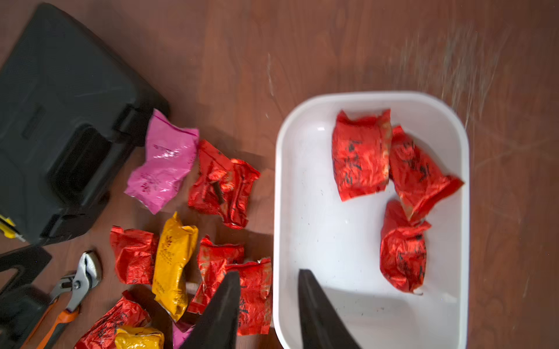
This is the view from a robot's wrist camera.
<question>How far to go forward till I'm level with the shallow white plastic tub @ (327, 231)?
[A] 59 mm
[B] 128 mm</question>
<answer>B</answer>
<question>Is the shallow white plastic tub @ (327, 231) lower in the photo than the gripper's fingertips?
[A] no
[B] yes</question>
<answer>A</answer>
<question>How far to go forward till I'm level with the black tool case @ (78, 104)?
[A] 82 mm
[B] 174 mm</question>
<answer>B</answer>
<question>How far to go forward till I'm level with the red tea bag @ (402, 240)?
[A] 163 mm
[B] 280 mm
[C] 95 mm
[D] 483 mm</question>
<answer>C</answer>
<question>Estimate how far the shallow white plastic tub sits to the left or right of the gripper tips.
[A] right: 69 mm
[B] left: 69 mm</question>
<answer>A</answer>
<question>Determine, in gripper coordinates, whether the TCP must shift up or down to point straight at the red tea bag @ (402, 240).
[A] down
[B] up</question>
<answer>A</answer>
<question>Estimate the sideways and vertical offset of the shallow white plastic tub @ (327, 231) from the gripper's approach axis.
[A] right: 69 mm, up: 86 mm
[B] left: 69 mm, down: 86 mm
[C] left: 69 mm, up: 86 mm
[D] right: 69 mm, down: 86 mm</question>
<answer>D</answer>
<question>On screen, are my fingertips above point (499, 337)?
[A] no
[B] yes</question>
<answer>B</answer>
